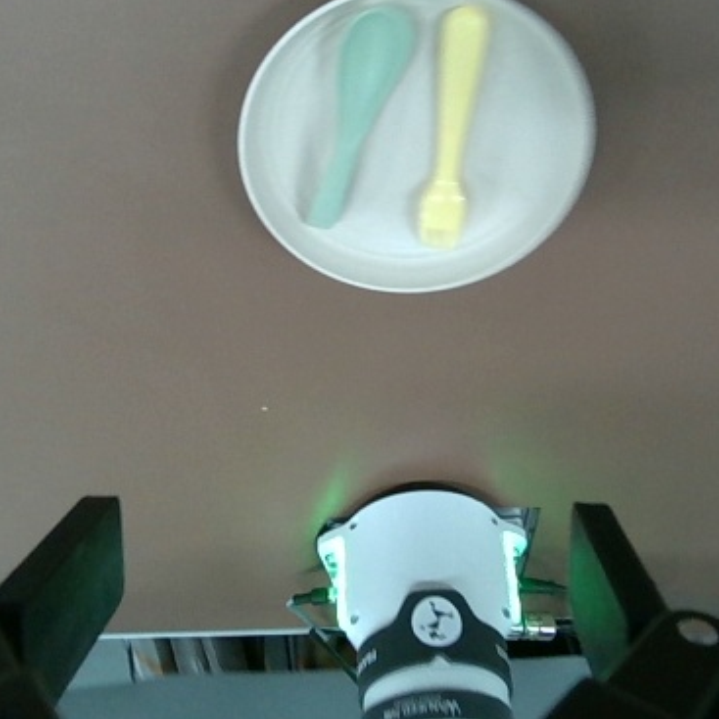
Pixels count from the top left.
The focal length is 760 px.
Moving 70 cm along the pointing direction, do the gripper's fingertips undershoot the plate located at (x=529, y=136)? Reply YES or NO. NO.
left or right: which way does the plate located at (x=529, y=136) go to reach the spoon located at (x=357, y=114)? Left.
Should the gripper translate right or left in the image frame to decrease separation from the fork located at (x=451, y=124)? Right.
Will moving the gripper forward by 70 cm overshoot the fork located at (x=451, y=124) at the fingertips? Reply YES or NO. YES.
